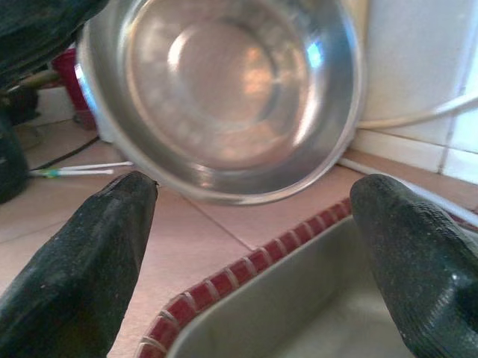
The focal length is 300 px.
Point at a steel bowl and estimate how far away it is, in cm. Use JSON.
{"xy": [231, 97], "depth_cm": 19.5}
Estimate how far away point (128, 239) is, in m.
0.072
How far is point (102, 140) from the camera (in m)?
0.591
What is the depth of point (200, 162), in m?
0.184
